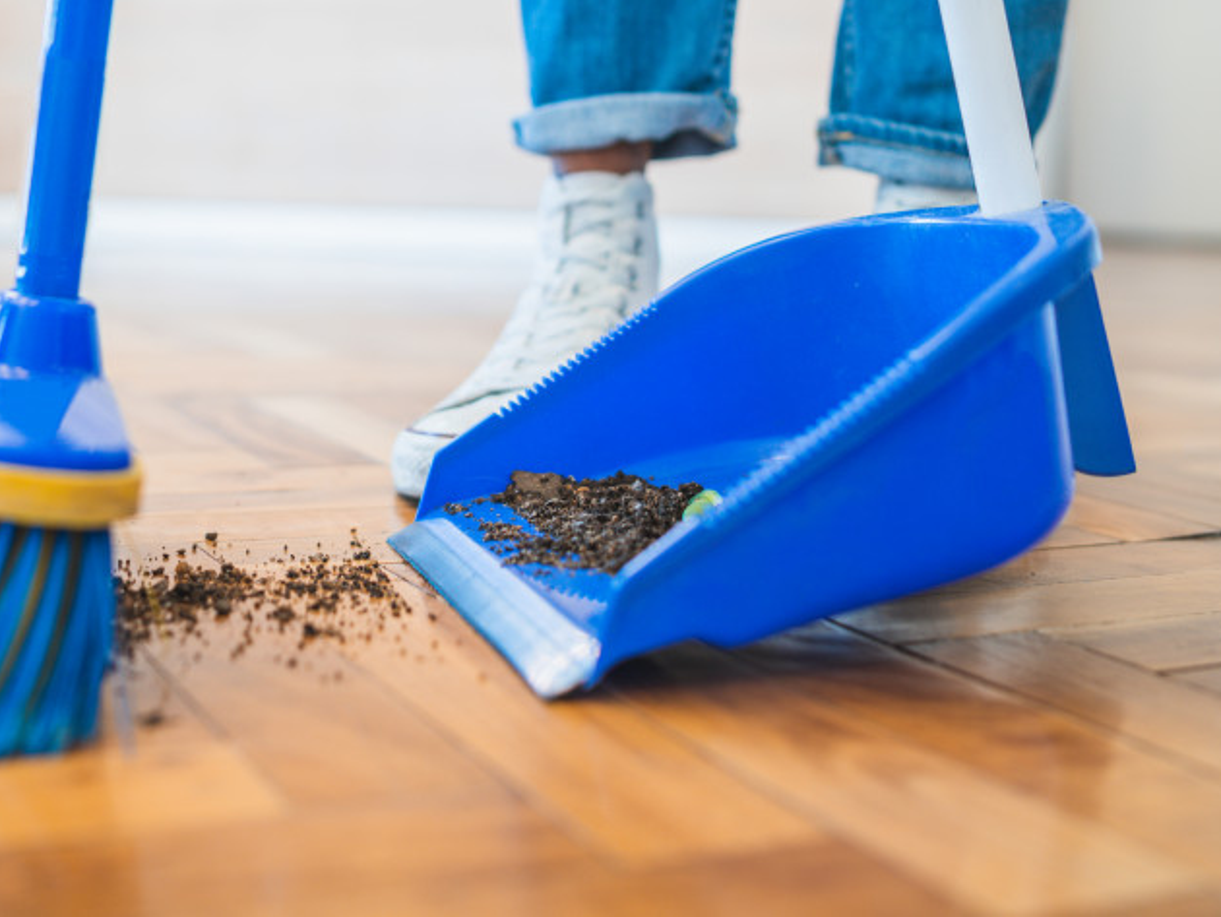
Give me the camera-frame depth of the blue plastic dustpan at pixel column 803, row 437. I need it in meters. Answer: 0.851 m.
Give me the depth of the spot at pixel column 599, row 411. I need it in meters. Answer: 1.069 m.
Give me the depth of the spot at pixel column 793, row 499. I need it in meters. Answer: 0.841 m.
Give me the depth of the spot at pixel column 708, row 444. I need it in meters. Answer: 1.066 m.
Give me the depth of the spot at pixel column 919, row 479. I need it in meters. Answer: 0.845 m.
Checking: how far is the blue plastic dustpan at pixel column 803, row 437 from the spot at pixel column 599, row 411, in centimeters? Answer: 22.7 cm.
